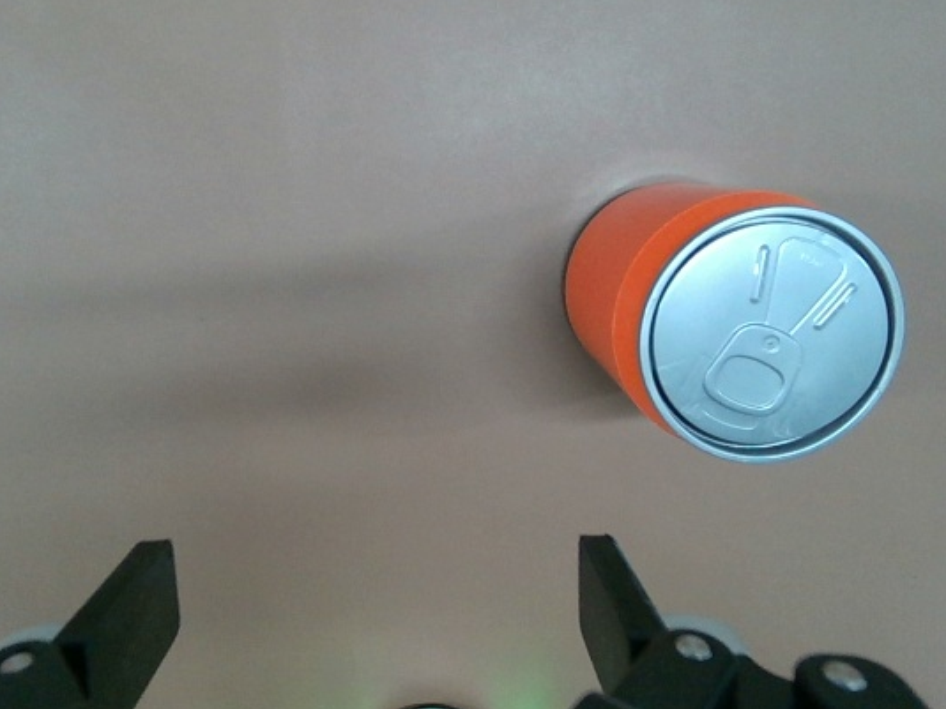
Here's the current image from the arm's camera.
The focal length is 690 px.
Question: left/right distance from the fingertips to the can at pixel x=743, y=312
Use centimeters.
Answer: Right: 21.2 cm.

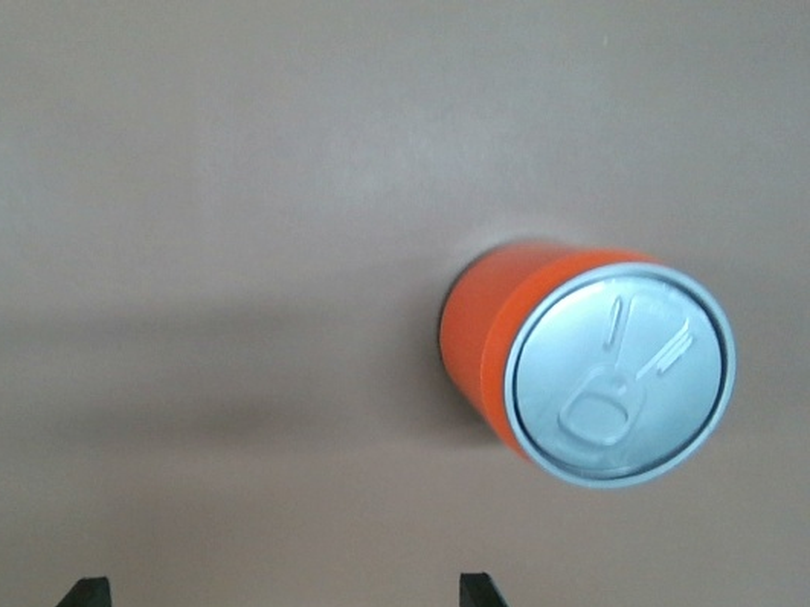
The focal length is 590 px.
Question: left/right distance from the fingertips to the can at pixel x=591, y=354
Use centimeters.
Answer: Right: 20.1 cm.

